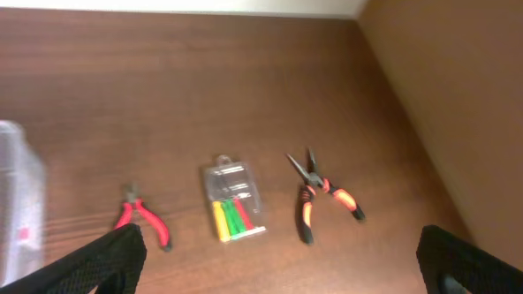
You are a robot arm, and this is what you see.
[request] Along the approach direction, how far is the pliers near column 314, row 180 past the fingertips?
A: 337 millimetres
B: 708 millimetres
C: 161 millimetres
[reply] A: 337 millimetres
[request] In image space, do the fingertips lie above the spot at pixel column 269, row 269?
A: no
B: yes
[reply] B: yes
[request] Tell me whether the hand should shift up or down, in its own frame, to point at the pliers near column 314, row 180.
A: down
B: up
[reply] A: down
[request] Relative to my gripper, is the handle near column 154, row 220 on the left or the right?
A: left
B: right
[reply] A: left
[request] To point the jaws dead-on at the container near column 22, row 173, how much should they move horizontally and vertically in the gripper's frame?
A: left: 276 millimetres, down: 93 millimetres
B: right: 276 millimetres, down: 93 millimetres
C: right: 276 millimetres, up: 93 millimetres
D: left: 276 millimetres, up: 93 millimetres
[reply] A: left: 276 millimetres, down: 93 millimetres
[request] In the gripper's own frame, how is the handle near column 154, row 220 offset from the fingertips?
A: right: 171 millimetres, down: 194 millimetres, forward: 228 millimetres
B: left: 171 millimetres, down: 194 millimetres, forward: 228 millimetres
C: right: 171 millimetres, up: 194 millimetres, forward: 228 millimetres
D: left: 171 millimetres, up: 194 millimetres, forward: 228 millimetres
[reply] B: left: 171 millimetres, down: 194 millimetres, forward: 228 millimetres
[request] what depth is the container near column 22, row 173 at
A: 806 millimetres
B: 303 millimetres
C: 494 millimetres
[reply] B: 303 millimetres
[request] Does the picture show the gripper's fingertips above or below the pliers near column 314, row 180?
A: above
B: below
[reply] B: below
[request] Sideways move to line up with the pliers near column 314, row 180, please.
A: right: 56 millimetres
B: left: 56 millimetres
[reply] A: right: 56 millimetres
